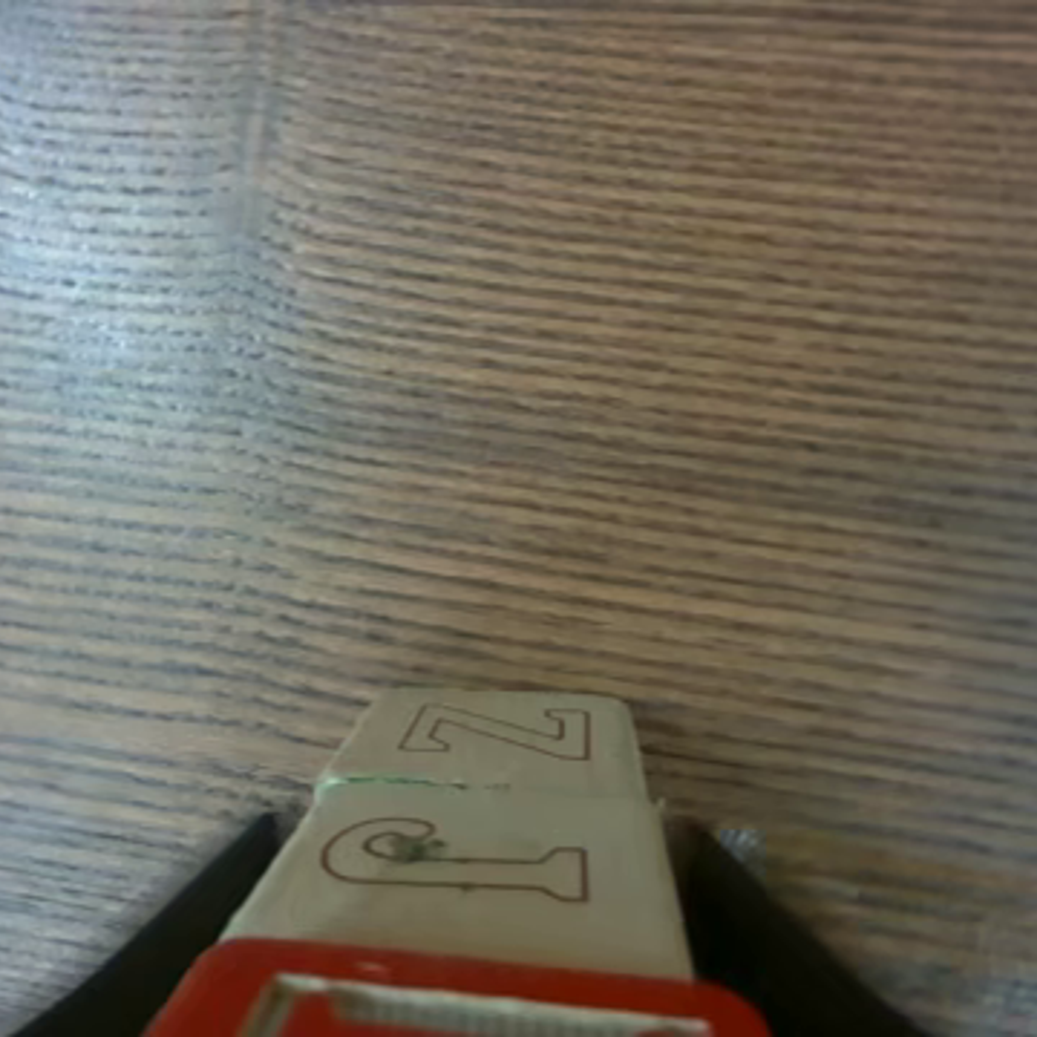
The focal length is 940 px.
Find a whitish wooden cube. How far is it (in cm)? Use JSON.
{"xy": [505, 877], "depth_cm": 7.0}
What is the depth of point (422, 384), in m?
0.113
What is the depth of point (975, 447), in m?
0.107
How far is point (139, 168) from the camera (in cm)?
11.4
